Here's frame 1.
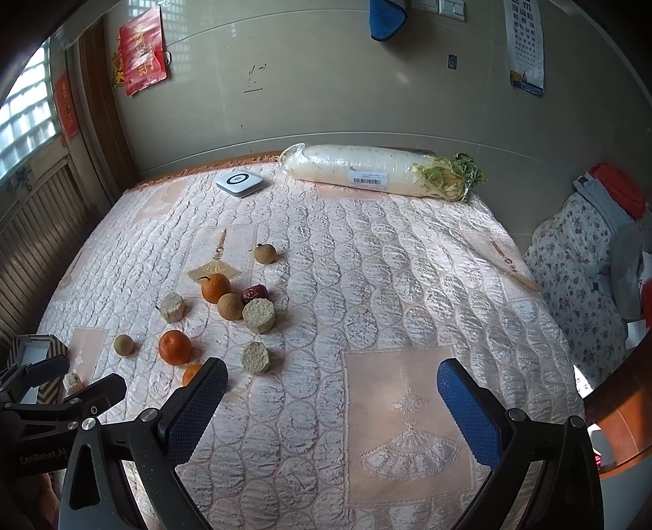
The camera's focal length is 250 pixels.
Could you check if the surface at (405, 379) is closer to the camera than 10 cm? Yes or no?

no

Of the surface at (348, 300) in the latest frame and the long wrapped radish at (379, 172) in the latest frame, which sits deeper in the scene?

long wrapped radish at (379, 172) in the latest frame

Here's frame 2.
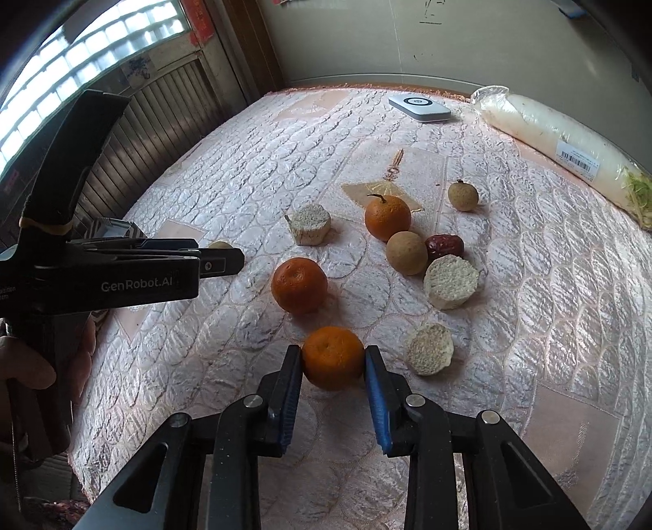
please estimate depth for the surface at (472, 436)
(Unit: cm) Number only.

6.2

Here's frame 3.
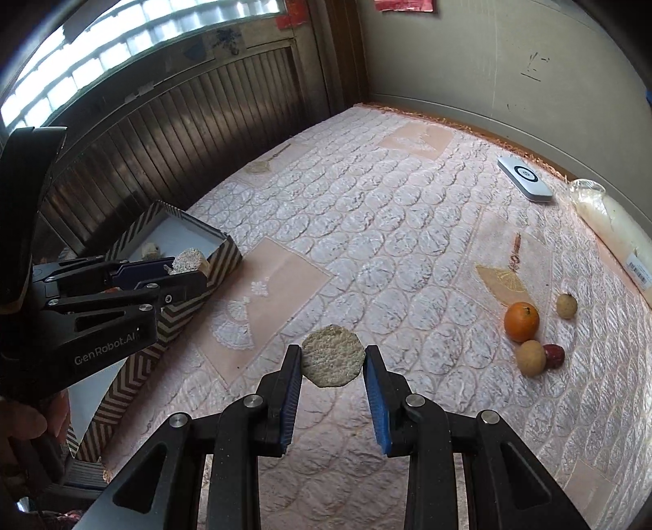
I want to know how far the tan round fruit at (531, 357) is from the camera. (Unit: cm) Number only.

13.9

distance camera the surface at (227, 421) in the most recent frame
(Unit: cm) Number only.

6.6

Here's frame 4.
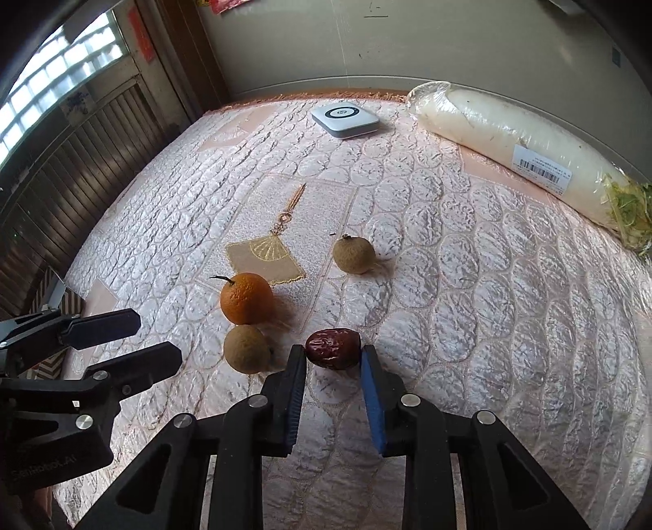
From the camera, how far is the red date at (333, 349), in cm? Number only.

11.5

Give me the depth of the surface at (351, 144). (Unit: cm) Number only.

23.8

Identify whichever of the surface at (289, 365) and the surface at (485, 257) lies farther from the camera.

surface at (485, 257)

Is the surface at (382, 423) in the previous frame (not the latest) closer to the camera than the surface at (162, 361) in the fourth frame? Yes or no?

yes

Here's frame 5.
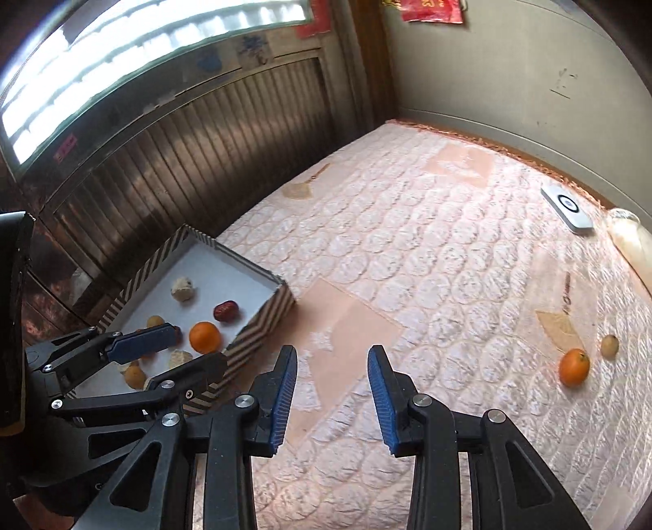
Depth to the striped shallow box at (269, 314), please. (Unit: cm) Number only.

21.2

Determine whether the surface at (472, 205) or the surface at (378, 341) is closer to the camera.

surface at (378, 341)

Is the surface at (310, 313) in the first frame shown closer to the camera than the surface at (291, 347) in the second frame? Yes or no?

no

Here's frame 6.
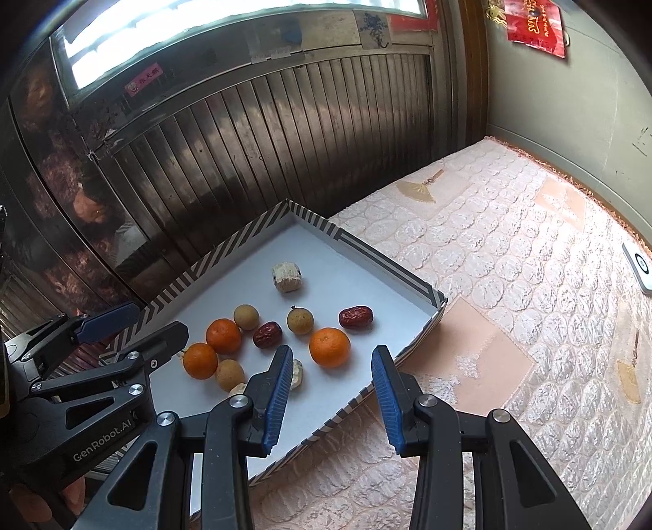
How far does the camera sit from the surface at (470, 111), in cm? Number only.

45.7

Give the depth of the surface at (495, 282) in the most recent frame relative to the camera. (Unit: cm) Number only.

21.3

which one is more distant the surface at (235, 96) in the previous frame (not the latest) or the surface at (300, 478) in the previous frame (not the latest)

surface at (235, 96) in the previous frame (not the latest)

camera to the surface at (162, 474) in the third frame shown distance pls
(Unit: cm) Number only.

4.2

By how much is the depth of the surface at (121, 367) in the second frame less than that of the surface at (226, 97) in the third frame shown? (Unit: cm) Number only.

20.5

